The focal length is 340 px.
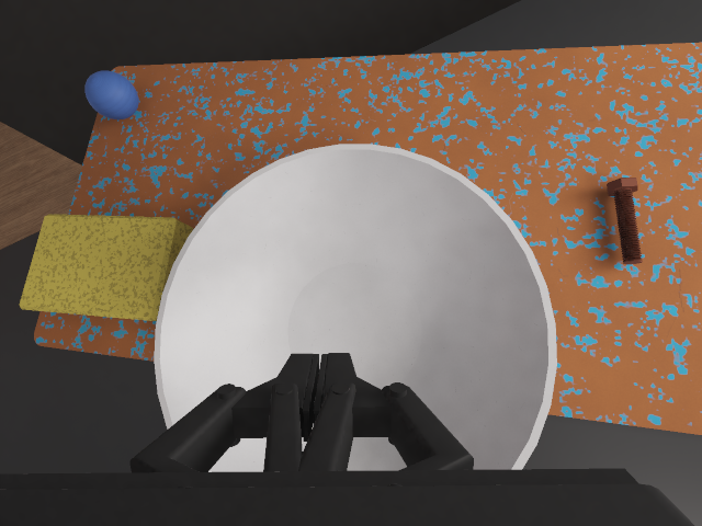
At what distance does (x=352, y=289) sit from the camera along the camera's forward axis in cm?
19.5

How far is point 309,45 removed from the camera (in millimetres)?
601

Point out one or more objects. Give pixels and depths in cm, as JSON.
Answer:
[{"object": "bowl", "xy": [368, 293], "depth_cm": 19.3}, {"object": "bolt", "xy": [626, 217], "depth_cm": 17.6}, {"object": "sponge", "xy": [103, 265], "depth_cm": 19.8}, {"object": "ball", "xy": [111, 94], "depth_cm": 22.9}]

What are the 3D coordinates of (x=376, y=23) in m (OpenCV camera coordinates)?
(0.046, -0.432, 0.613)

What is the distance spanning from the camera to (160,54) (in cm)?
51.7

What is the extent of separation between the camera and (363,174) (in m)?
0.176

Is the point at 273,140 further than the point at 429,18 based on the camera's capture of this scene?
No

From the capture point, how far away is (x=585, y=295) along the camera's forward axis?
0.587 feet

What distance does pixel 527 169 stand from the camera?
0.199 meters

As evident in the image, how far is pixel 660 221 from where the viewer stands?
0.594ft

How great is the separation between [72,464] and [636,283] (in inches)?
13.18

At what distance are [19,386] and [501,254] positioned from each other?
30.4cm

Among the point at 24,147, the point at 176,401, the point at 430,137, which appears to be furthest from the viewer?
the point at 24,147

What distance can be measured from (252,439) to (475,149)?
7.95 inches

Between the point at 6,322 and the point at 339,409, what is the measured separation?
280mm

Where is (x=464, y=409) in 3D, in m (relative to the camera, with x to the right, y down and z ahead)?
(0.053, 0.068, 0.158)

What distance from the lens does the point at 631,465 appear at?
0.527ft
